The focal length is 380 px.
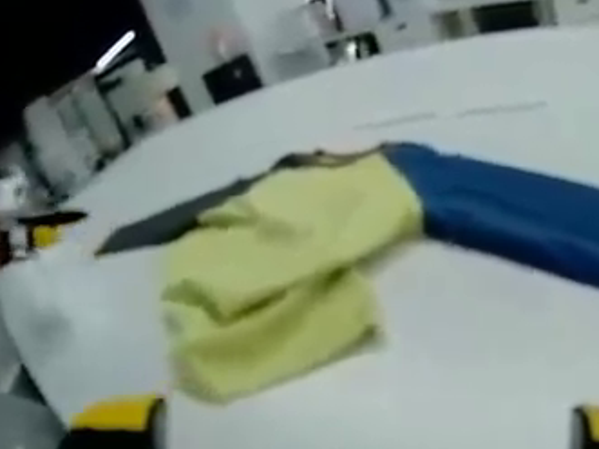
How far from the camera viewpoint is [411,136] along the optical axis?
483mm

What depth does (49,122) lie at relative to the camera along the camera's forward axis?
4.857m

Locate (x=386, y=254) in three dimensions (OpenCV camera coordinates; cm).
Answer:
(7.0, 2.5, 30.3)

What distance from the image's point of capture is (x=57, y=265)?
775 millimetres

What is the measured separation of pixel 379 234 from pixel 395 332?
0.096m

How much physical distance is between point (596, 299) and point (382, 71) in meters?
0.824

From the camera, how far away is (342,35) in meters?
2.421

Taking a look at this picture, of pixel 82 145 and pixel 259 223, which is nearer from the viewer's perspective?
pixel 259 223

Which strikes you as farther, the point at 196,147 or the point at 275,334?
the point at 196,147

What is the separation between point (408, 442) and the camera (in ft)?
0.558

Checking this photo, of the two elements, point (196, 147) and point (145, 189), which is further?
point (196, 147)

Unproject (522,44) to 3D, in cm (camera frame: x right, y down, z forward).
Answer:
(48.7, -41.6, 67.9)

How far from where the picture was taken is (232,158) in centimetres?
74.2

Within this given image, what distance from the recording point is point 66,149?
5.060 m

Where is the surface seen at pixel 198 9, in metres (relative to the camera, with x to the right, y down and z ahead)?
(-0.920, -1.787, 2.764)

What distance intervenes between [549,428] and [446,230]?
7.24 inches

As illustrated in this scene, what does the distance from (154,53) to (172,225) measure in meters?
3.456

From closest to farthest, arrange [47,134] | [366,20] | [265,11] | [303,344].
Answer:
[303,344] < [366,20] < [265,11] < [47,134]

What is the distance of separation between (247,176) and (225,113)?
2.509 feet

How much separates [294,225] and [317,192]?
46mm

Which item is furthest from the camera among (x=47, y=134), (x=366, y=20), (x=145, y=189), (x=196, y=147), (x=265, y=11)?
(x=47, y=134)

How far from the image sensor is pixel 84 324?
1.517 ft

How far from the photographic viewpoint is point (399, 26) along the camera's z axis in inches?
85.53
